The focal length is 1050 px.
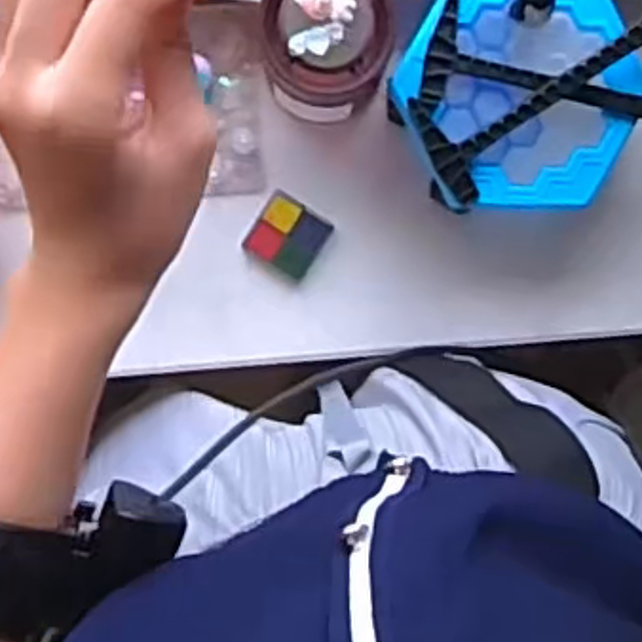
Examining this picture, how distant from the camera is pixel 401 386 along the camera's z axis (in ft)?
1.756

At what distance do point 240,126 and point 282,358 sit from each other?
131mm

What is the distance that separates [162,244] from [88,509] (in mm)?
118

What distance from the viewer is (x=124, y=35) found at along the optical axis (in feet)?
0.973

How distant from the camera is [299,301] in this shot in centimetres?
61.0

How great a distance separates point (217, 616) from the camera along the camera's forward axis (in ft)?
1.082

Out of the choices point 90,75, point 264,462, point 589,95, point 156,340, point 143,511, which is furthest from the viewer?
point 156,340

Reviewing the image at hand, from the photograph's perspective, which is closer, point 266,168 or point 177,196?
point 177,196

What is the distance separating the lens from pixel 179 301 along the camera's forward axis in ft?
1.965

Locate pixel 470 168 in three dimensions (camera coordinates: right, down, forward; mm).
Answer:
(77, -78, 546)

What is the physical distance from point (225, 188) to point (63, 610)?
291mm

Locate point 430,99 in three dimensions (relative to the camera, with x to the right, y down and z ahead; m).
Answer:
(0.056, -0.112, 0.543)

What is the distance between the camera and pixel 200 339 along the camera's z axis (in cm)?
60.1

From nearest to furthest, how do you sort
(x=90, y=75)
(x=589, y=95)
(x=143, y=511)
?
(x=90, y=75)
(x=143, y=511)
(x=589, y=95)

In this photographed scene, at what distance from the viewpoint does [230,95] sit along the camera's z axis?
597mm

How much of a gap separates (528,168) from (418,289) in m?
0.100

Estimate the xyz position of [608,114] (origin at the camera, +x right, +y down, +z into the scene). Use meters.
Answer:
(0.149, -0.107, 0.549)

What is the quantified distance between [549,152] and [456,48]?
0.072 metres

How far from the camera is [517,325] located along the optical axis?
0.604 meters

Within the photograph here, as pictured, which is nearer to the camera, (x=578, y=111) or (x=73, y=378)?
(x=73, y=378)

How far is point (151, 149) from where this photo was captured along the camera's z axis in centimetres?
32.1

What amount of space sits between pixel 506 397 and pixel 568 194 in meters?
0.120
